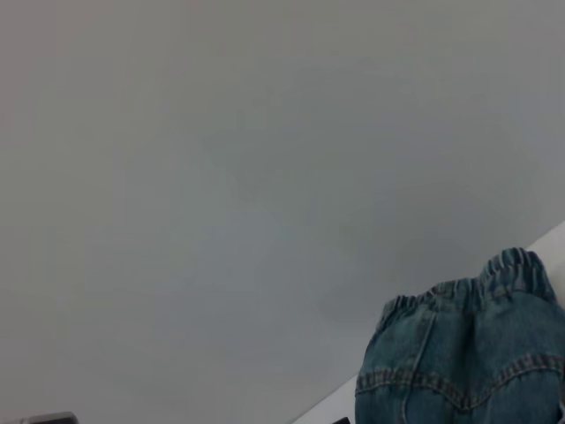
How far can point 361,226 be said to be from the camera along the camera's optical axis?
1.570 feet

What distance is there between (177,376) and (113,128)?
39.1 centimetres

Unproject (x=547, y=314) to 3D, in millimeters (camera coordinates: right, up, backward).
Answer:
(153, -60, -318)

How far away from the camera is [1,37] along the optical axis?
16.79 inches

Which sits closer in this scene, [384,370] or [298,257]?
[384,370]

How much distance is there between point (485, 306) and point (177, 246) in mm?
311

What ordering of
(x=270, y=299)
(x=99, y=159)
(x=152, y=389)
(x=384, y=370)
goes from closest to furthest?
1. (x=384, y=370)
2. (x=99, y=159)
3. (x=270, y=299)
4. (x=152, y=389)

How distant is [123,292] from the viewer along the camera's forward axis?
0.619 metres

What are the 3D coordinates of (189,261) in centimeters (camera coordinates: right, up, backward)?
(-10.3, -5.1, -55.8)

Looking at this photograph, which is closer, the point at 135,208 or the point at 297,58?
the point at 297,58

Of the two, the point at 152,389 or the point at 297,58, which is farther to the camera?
the point at 152,389

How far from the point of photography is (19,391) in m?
0.852

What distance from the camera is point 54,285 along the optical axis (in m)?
0.637

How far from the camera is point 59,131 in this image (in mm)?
476

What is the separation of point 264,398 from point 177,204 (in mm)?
336

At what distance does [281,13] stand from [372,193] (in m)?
0.166

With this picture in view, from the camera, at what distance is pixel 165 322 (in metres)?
0.643

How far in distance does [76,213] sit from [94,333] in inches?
8.55

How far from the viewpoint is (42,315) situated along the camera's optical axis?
2.257 ft

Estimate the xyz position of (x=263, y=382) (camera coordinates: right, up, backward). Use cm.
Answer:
(-3.2, -21.6, -68.7)

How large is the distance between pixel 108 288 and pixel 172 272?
3.79 inches

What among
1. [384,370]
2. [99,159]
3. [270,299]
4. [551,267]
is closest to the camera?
[384,370]

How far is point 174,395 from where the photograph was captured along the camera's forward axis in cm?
75.8
